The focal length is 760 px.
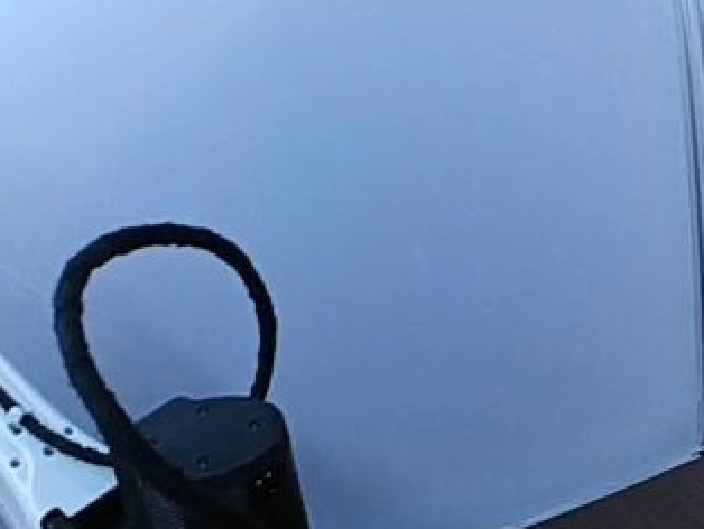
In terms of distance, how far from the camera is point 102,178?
659 millimetres

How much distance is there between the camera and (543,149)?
0.754 meters

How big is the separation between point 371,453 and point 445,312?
166mm

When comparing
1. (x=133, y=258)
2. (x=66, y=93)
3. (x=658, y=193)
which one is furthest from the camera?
(x=658, y=193)

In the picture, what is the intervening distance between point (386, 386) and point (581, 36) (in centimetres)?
41.2

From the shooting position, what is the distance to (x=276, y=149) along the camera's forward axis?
2.268 ft

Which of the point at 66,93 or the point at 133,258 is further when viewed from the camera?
the point at 133,258

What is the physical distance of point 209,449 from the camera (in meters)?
0.249

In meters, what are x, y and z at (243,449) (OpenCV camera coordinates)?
(-0.037, 0.060, 0.245)

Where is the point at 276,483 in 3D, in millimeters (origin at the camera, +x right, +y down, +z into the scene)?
(-26, 72, 246)

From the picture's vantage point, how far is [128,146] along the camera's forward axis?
0.659 metres

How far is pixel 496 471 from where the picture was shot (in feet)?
2.685

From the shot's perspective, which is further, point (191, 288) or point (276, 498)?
point (191, 288)

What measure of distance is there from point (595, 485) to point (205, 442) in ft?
2.377

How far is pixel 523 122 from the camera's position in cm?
74.3

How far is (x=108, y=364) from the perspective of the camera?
693 mm

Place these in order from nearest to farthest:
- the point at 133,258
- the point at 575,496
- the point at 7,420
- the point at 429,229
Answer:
the point at 7,420
the point at 133,258
the point at 429,229
the point at 575,496

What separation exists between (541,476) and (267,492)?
0.662 m

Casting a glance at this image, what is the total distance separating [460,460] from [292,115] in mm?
406

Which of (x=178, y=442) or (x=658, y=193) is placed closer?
(x=178, y=442)

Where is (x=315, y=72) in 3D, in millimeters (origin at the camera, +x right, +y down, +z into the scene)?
(-37, -175, 685)

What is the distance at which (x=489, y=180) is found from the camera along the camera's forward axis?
0.747m

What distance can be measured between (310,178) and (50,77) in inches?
10.14
